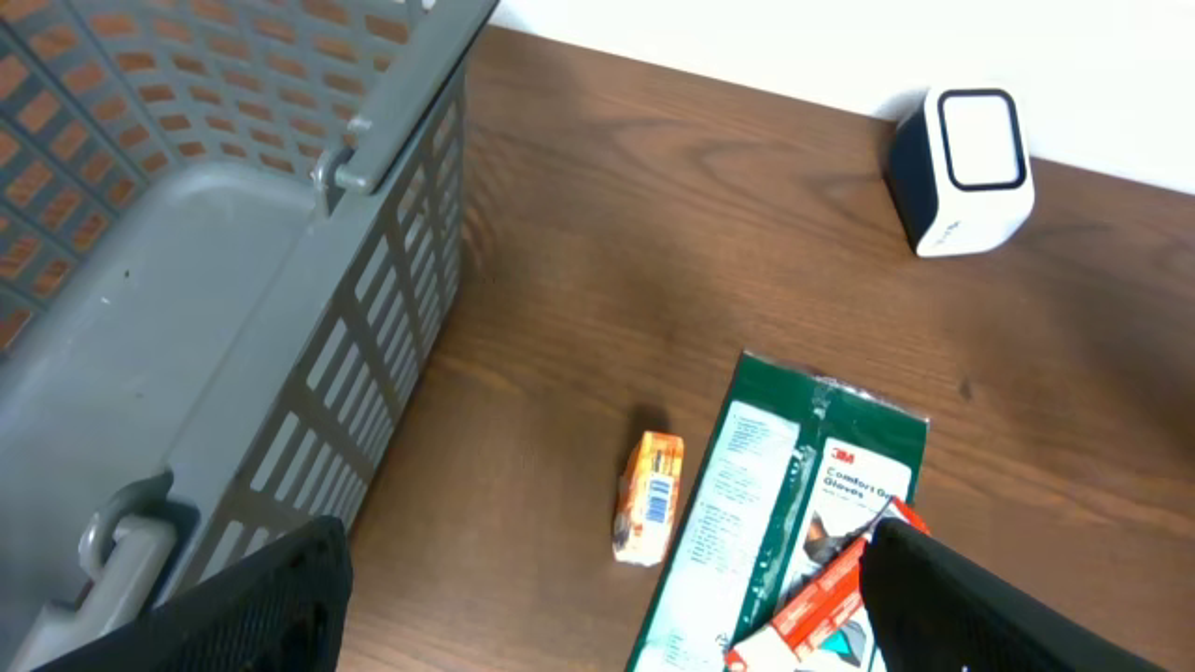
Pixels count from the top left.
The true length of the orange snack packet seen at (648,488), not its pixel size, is 0.077 metres.
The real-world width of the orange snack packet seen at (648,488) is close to 0.034 metres.
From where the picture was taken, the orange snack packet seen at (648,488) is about 0.362 metres away.
